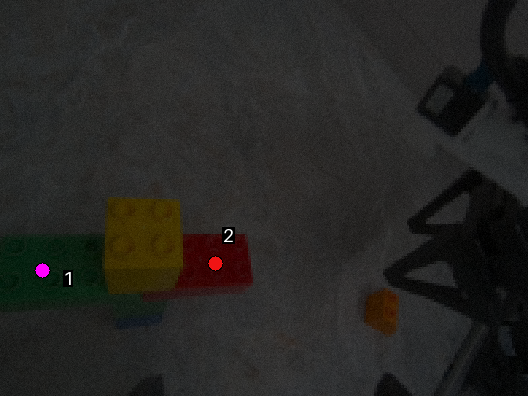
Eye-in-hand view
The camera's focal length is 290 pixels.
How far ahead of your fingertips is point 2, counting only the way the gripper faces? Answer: 7.7 cm
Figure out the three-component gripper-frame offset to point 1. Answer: 10.5 cm left, 0.6 cm up, 5.0 cm forward
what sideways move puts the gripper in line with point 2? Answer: 3.0 cm left
